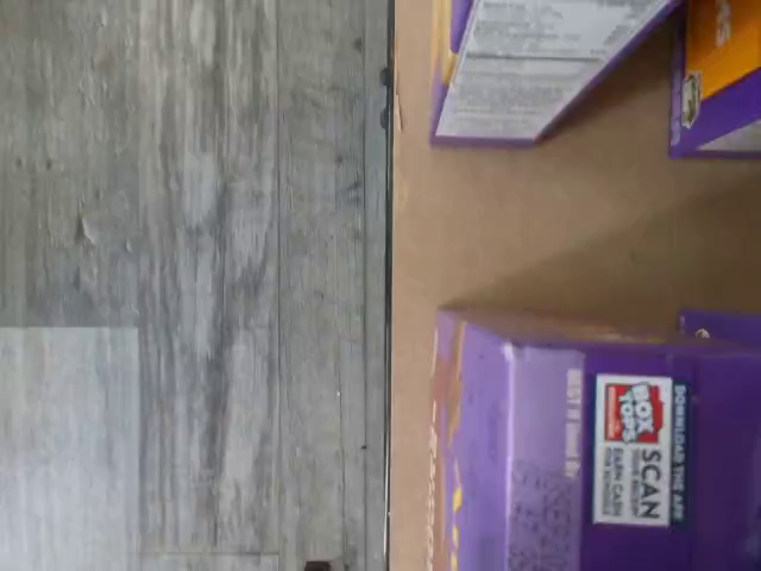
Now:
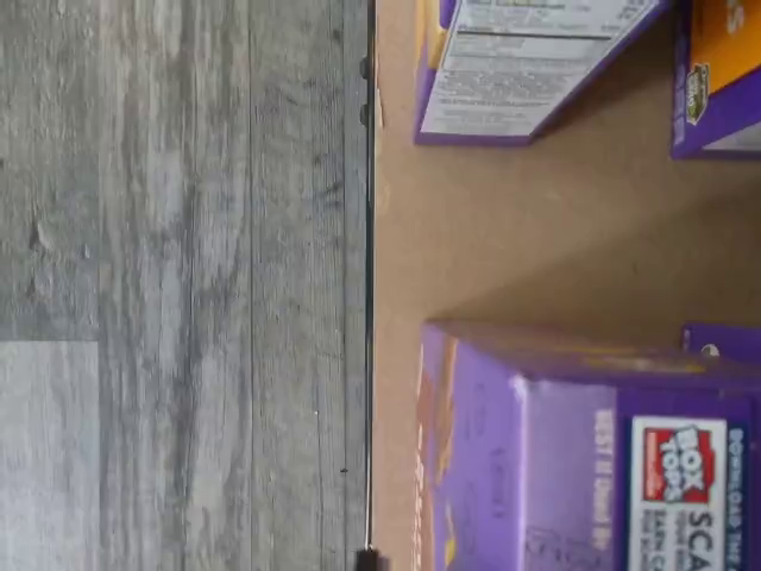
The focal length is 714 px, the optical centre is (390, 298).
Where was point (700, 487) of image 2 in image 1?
[651, 430]
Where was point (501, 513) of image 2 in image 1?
[494, 455]
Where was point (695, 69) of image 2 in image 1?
[689, 76]
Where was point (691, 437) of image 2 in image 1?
[643, 391]
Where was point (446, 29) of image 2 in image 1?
[456, 52]
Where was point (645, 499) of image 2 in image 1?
[606, 439]
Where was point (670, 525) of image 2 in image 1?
[626, 460]
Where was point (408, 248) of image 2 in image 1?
[424, 241]
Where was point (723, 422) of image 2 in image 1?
[669, 379]
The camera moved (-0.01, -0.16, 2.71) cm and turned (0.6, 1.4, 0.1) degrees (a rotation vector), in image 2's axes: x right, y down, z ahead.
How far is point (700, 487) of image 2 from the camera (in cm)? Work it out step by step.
Match in image 1: (651, 430)
Lens distortion: small
Without the rotation = (651, 430) rotated by (-0.6, -1.4, -0.1) degrees = (632, 436)
Shift in x = 632 - 700 = -68 px
Pixels from centre = 632 - 390 = 242 px
Depth = (focal length * move right - pixels from centre * move ahead) / shift = (714 * (-0.01) - 242 * 2.71) / (-68) = (-7.14 - 655.82) / (-68) = -662.96 / (-68) = 9.7 cm
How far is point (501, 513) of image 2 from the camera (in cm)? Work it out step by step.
Match in image 1: (494, 455)
Lens distortion: small
Without the rotation = (494, 455) rotated by (-0.6, -1.4, -0.1) degrees = (477, 462)
Shift in y = 462 - 513 = -51 px
Pixels from centre = 462 - 298 = 164 px
Depth = (focal length * move down - pixels from centre * move ahead) / shift = (714 * (-0.16) - 164 * 2.71) / (-51) = (-114.24 - 444.44) / (-51) = -558.68 / (-51) = 11.0 cm
